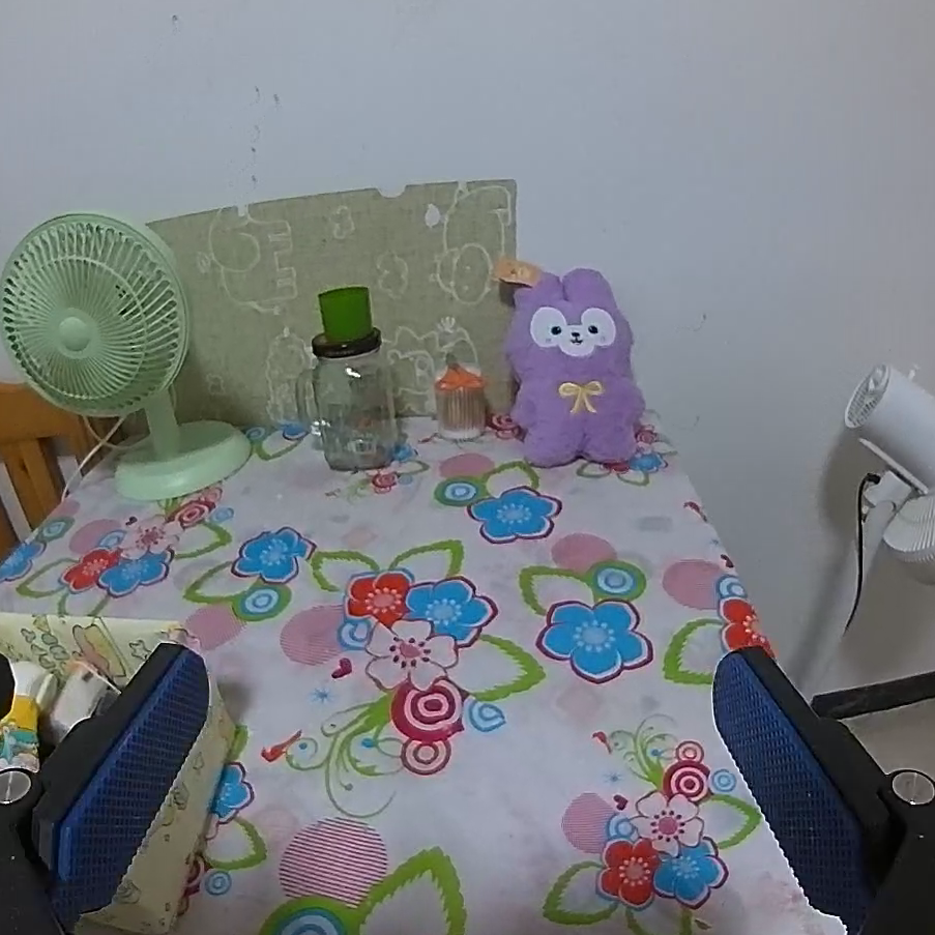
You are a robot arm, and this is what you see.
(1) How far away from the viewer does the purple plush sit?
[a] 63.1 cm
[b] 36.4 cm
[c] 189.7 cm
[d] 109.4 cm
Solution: [a]
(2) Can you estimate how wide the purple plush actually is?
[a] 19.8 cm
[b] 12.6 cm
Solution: [b]
